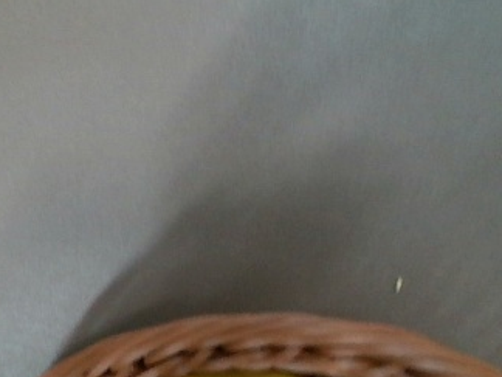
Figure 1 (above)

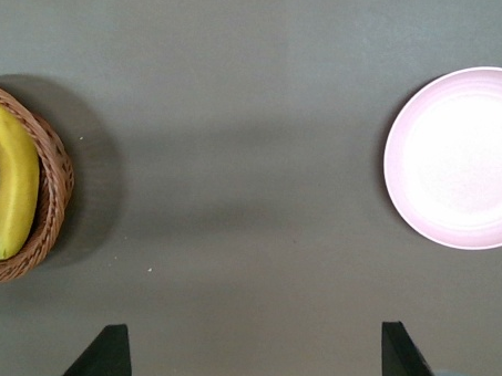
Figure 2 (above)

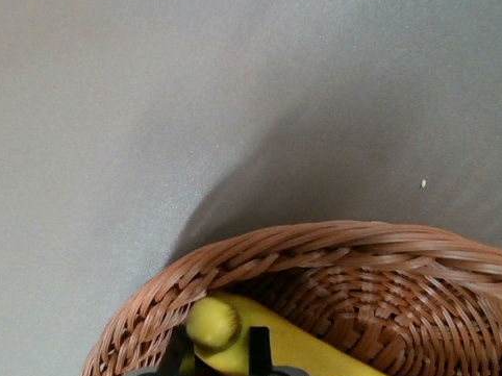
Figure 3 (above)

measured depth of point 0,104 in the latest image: 8.5 inches
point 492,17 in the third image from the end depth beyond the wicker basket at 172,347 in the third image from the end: 1.8 inches
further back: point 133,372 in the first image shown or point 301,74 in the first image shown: point 301,74 in the first image shown
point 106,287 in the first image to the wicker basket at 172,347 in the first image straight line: 3.0 inches
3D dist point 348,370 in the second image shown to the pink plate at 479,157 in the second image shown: 12.2 inches
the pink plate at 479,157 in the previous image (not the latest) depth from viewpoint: 17.7 inches
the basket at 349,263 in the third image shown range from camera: 5.5 inches
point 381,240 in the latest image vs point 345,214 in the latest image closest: point 381,240 in the latest image
